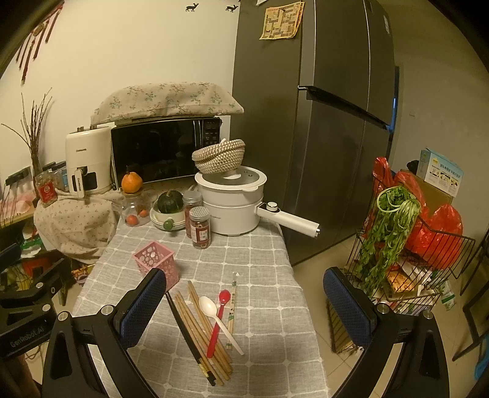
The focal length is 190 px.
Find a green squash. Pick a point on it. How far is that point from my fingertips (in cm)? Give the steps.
Where the fingertips would meet: pixel (247, 267), depth: about 12.9 cm
Green squash: pixel (170, 200), depth: about 60.1 cm
Forward = object depth - fingertip depth = 60.1 - 12.9 = 47.2 cm
Right of the fingertips: about -25.5 cm
Down from the fingertips: about -8.5 cm
Distance = sqrt(forward^2 + right^2 + down^2) = sqrt(47.2^2 + (-25.5)^2 + (-8.5)^2) = 54.3 cm
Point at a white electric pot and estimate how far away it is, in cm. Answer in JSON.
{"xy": [231, 195], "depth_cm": 52.8}
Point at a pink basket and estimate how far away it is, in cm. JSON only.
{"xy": [155, 254], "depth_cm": 42.7}
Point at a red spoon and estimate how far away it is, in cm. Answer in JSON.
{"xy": [225, 296], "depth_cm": 41.0}
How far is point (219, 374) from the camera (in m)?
0.246
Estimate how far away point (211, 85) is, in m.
0.588
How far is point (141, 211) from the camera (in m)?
0.624
